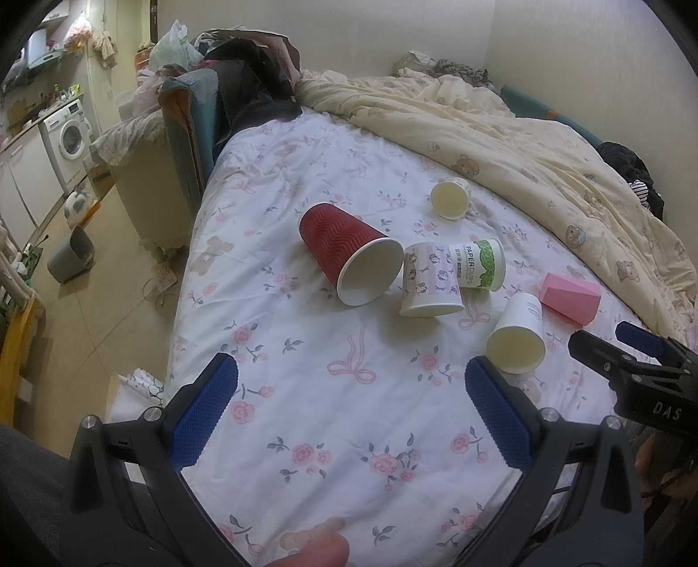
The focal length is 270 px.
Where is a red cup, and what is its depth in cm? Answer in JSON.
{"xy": [357, 257], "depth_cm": 25.7}
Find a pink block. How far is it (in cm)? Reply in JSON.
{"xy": [575, 298], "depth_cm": 29.6}
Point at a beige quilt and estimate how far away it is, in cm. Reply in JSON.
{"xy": [536, 164], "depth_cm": 55.5}
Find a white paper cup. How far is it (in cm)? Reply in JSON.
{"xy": [514, 343], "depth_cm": 24.8}
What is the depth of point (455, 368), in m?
0.27
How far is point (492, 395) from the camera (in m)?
0.08
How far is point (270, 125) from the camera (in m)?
0.61
